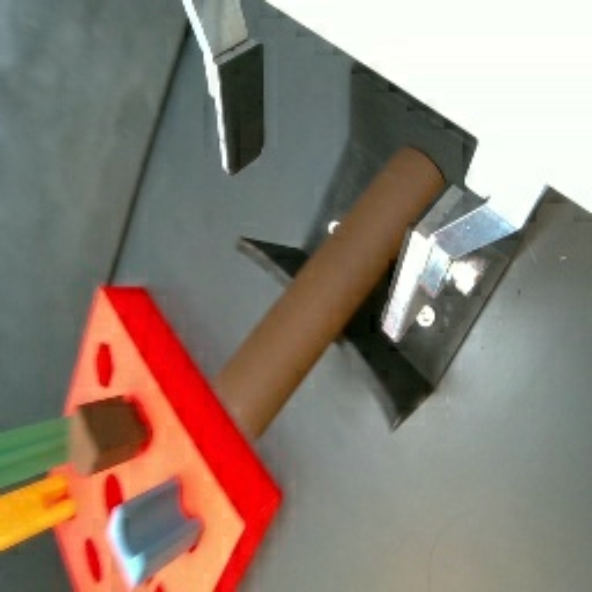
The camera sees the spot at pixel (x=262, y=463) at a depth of 12 inches.
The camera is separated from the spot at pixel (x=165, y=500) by 11 inches.
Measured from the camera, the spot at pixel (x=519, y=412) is 8 inches away.
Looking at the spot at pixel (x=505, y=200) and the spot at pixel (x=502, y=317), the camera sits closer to the spot at pixel (x=505, y=200).
